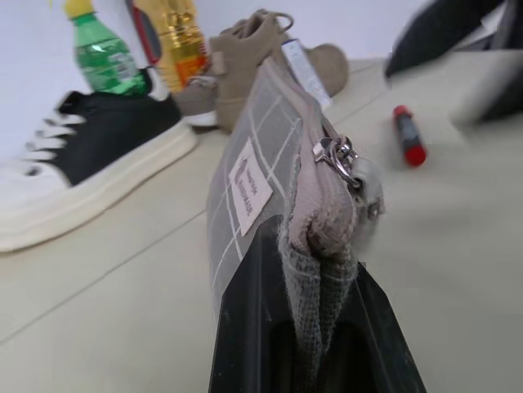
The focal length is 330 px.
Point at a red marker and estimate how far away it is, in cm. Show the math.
Position in the image: (407, 135)
Edges: (398, 139), (419, 132)
Span in the image = √((419 − 398)² + (139 − 132)²) = 22 px
True span ≈ 1.8 cm
Distance = focal length × true span / span in the image = 330 × 1.8 / 22 = 27.0 cm
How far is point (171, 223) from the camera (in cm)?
28.5
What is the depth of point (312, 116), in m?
0.10
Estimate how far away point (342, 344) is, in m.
0.06
